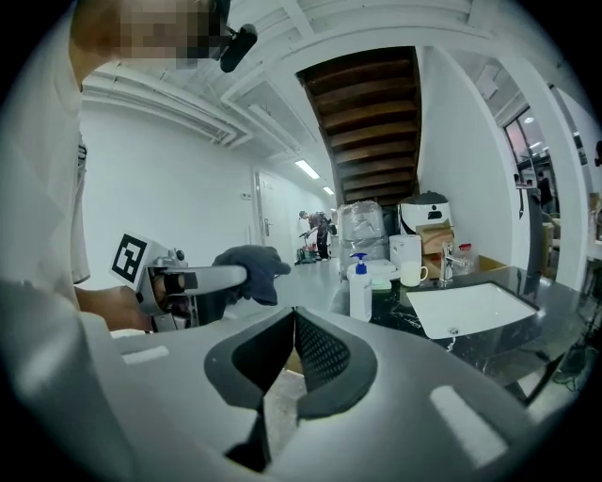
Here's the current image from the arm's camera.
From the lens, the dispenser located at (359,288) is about 0.34 m away.
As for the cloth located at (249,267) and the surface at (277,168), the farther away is the surface at (277,168).
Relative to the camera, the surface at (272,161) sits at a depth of 2.70 m.
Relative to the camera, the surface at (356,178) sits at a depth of 2.20 m.
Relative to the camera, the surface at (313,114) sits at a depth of 1.52 m.
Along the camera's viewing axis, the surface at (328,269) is 2.77 m out.
